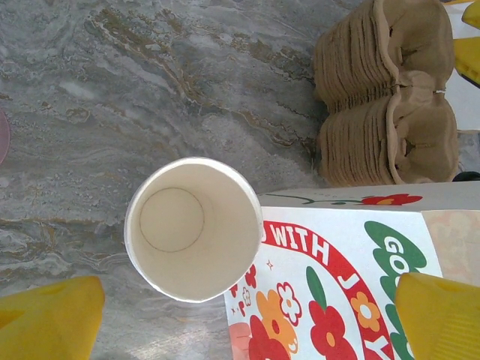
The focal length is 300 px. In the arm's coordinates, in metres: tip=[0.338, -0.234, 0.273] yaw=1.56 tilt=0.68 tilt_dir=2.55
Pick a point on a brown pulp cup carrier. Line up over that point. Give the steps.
Brown pulp cup carrier: pixel (352, 52)
Spot straight below the gripper: (162, 238)
Offset right in the image ≈ 0.177 m
Offset up in the image ≈ 0.189 m
Image right, in the arm's axes = (cos(yaw), sin(yaw)) = (cos(1.56), sin(1.56)) = (0.011, 1.000)
Image up, in the arm's axes = (-sin(yaw), cos(yaw)) = (-1.000, 0.011)
Move = offset right · image right + offset up · image up = 0.177 · (0.011, 1.000) + 0.189 · (-1.000, 0.011) = (-0.187, 0.179) m
New position = tip + move = (0.338, -0.234) + (-0.187, 0.179) = (0.151, -0.055) m
Distance to move = √((-0.187)² + 0.179²) = 0.259 m
Lined up before the move (within 0.02 m)? 0.259 ≥ 0.02, so no
